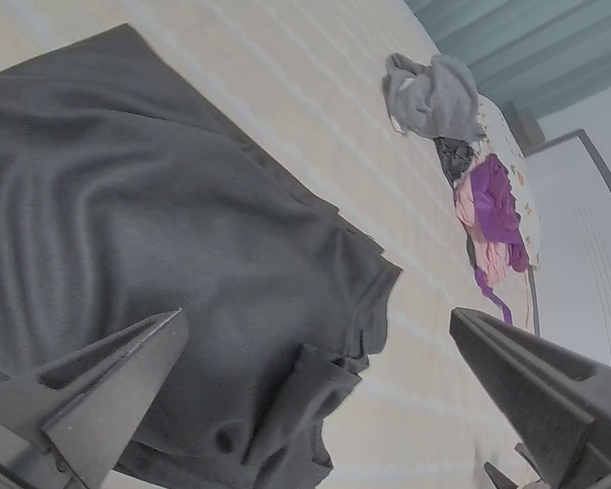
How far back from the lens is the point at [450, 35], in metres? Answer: I'd estimate 1.124 metres.
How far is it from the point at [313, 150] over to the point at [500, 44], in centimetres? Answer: Around 157.5 centimetres.
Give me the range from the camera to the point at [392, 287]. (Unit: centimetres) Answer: Roughly 28.1 centimetres.
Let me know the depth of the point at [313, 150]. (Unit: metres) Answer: Roughly 0.266 metres from the viewpoint.
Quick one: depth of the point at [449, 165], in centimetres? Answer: About 52.2 centimetres from the camera.
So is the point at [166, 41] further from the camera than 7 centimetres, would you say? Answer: yep
